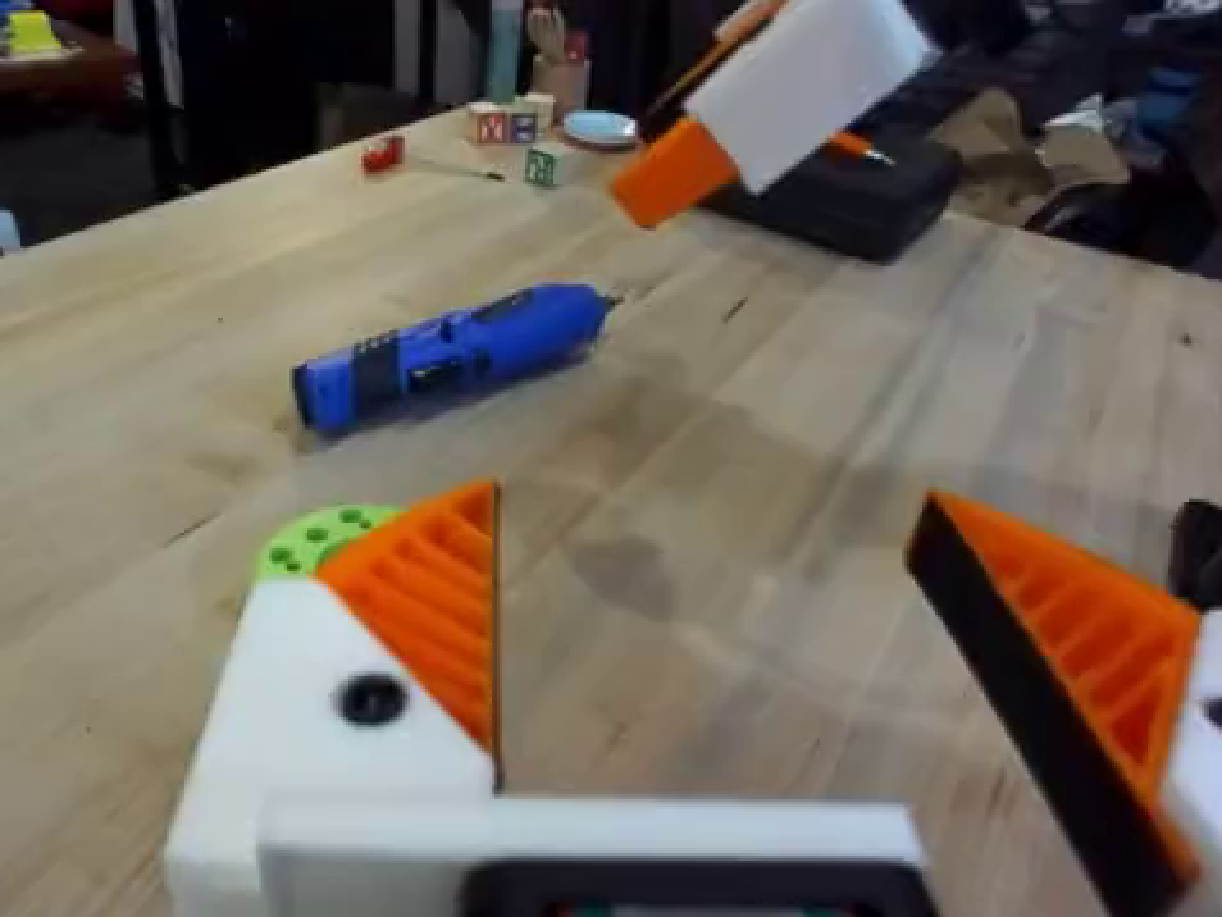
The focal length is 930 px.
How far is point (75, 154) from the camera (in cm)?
316.3
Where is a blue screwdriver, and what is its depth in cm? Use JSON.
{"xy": [477, 347], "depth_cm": 51.6}
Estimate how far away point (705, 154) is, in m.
0.399
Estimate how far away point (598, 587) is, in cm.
41.8
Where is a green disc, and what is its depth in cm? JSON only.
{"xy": [306, 541], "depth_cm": 39.8}
